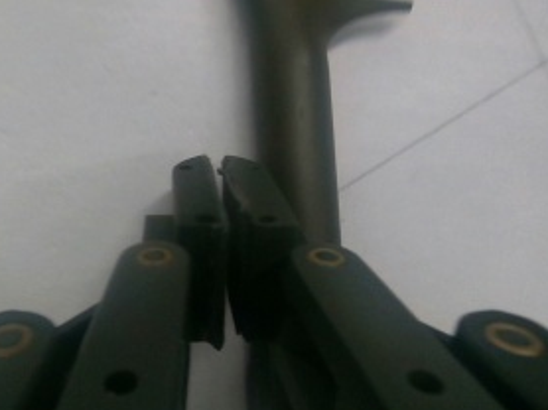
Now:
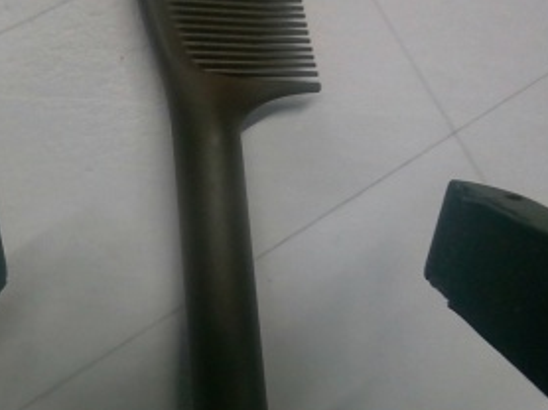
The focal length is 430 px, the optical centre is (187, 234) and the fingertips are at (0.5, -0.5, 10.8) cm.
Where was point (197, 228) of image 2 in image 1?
[280, 159]
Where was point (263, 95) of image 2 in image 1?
[352, 10]
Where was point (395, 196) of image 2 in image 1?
[476, 132]
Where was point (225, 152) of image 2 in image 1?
[313, 75]
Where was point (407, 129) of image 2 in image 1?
[494, 57]
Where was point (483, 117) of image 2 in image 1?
out of view
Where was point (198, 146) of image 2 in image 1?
[279, 68]
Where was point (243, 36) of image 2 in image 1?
out of view
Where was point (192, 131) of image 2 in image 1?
[272, 51]
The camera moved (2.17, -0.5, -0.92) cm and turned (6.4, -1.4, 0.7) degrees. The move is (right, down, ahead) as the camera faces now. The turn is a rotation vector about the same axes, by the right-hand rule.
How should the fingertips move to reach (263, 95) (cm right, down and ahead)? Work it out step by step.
Same point in image 1: (352, 10)
Lens distortion: small
Corrected for the turn = (352, 10) rotated by (-6.4, 1.4, -0.7) degrees = (353, 64)
Parallax in x = 353 − 263 = 90 px
Pixels from centre = 353 − 187 = 166 px
Depth = (focal length × move right − pixels from centre × move ahead) / parallax = (430 × 2.17 − 166 × (-0.92)) / 90 = (933.1 − (-152.72)) / 90 = 1085.82 / 90 = 12.1 cm
Right of the camera = (x − centre x) × depth / focal length = (263 − 187) × 12.1 / 430 = 2.1 cm
Down from the camera = (y − centre y) × depth / focal length = (95 − 234) × 12.1 / 430 = -3.9 cm
From the fingertips = (right, down, depth) − fingertips = (2.1, -3.9, 12.1) − (0.5, -0.5, 10.8) = (1.6, -3.4, 1.3) cm
Is that point where the fingertips would close? no
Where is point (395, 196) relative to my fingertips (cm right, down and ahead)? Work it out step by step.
Same point in image 1: (476, 132)
Lens distortion: small
Corrected for the turn = (476, 132) rotated by (-6.4, 1.4, -0.7) degrees = (484, 177)
Parallax in x = 484 − 395 = 89 px
Pixels from centre = 484 − 187 = 297 px
Depth = (focal length × move right − pixels from centre × move ahead) / parallax = (430 × 2.17 − 297 × (-0.92)) / 89 = (933.1 − (-273.24)) / 89 = 1206.34 / 89 = 13.6 cm
Right of the camera = (x − centre x) × depth / focal length = (395 − 187) × 13.6 / 430 = 6.6 cm
Down from the camera = (y − centre y) × depth / focal length = (196 − 234) × 13.6 / 430 = -1.2 cm
From the fingertips = (right, down, depth) − fingertips = (6.6, -1.2, 13.6) − (0.5, -0.5, 10.8) = (6.1, -0.7, 2.8) cm
Is that point where the fingertips would close? no
